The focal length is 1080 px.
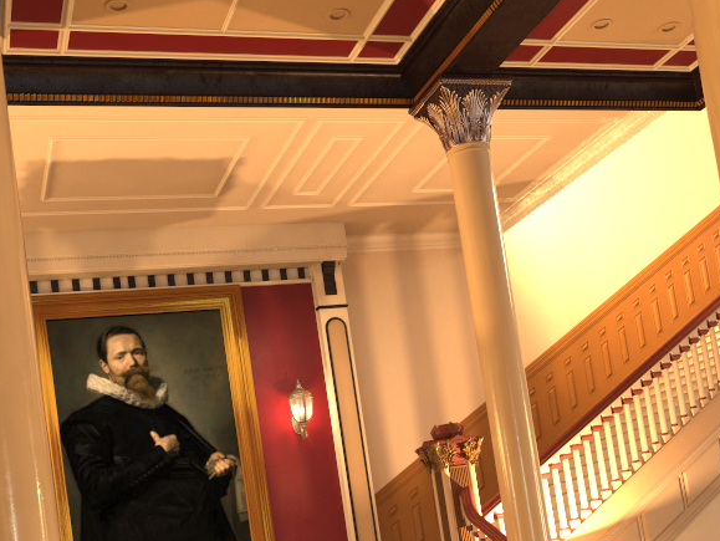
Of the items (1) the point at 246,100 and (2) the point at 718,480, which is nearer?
(1) the point at 246,100

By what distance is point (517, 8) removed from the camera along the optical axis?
319 inches

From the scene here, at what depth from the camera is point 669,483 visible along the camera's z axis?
10347mm

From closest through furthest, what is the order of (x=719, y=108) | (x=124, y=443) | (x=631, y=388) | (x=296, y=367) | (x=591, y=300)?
(x=719, y=108)
(x=631, y=388)
(x=124, y=443)
(x=296, y=367)
(x=591, y=300)

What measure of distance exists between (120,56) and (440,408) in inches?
274

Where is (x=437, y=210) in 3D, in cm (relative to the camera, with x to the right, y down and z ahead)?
(95, -71, 1369)

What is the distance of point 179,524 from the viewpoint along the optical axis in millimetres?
12180

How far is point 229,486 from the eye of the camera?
12490 millimetres

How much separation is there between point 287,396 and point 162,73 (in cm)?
504

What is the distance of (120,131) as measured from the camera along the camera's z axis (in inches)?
399

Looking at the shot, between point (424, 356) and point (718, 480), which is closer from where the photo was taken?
point (718, 480)

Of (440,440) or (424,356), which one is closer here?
(440,440)

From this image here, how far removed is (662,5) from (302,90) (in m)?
2.95

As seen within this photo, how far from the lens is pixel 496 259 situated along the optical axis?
8814 mm

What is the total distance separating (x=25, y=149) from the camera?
33.5 ft

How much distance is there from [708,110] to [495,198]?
9.99 feet

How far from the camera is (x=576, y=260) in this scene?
50.1ft

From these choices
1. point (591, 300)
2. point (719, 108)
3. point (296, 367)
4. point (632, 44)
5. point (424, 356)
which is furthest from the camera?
point (591, 300)

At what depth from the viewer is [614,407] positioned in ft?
33.9

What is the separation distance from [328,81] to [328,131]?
1.59 metres

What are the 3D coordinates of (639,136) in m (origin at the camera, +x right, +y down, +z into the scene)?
(4.07, -1.93, 16.23)

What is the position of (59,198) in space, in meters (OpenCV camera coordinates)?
(-3.05, -0.69, 11.42)

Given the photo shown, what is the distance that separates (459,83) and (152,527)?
20.2 ft
